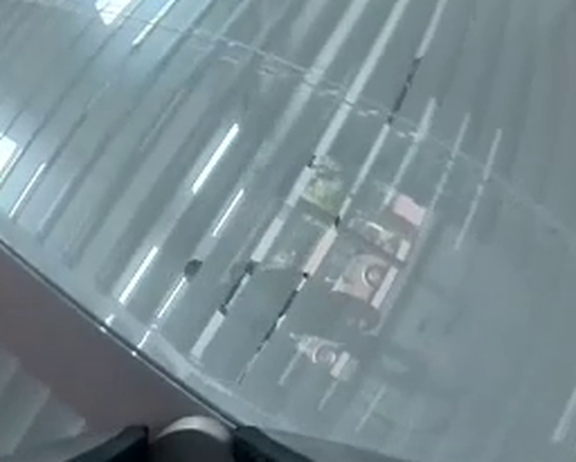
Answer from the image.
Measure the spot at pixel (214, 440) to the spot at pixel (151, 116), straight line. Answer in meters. Approx. 0.156 meters
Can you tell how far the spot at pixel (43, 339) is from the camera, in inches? Approx. 4.1 inches
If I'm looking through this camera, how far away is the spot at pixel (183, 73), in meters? Approx. 0.177 meters
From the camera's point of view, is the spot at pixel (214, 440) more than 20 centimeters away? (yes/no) No
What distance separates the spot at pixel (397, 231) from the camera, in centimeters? Approx. 16.9 centimeters
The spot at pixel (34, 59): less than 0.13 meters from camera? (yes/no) No
